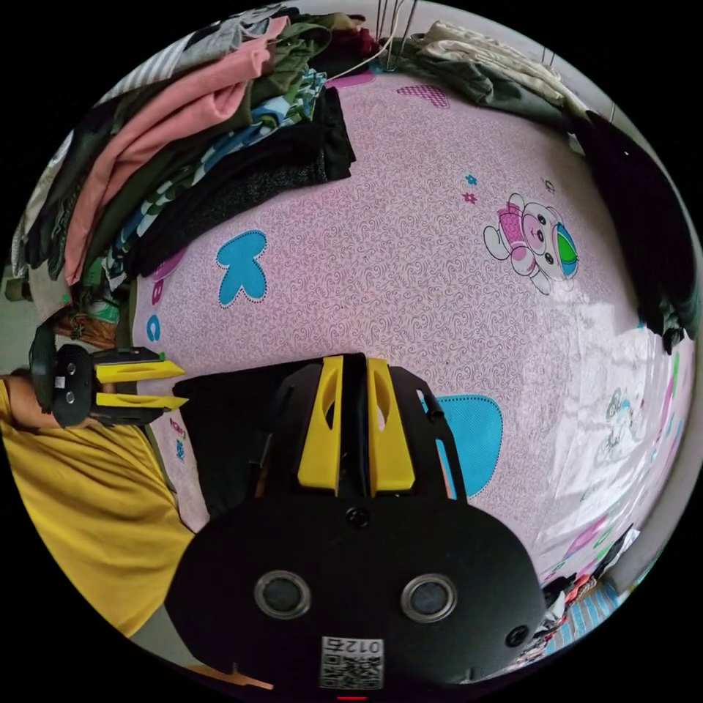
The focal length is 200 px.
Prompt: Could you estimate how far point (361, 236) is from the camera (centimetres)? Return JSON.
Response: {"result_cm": 14.3}

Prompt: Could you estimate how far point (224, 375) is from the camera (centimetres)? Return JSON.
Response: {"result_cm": 17.3}

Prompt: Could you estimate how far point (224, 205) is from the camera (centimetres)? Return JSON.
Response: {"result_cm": 13.4}

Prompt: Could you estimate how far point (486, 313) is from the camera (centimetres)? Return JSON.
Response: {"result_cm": 13.3}

